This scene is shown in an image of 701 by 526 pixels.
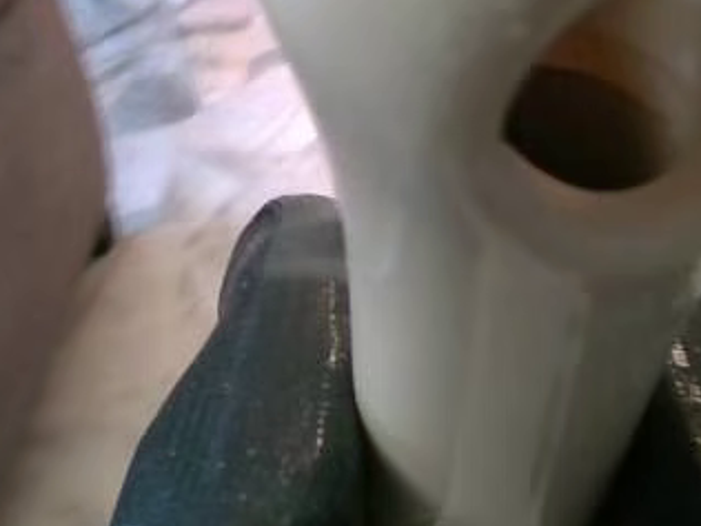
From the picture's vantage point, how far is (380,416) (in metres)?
0.064

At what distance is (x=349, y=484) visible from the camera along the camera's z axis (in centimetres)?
6.2

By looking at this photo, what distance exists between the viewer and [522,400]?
0.058m

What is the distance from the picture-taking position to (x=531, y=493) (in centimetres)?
6.4

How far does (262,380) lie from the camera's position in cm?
6.5

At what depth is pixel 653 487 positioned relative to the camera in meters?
0.063

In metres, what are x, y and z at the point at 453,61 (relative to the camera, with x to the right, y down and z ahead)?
(0.006, -0.012, 0.054)

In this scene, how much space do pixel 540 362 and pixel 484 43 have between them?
0.066 ft

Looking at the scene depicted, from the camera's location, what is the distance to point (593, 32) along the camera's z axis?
60 mm

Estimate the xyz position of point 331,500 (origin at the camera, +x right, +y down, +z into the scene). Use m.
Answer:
(-0.001, 0.015, 0.061)

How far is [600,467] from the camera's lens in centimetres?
6.5

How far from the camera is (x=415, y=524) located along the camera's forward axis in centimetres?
7.0

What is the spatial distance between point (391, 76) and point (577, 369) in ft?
0.071

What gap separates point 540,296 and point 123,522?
0.101ft

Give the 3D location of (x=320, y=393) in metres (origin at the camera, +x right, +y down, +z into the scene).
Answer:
(-0.002, 0.009, 0.065)
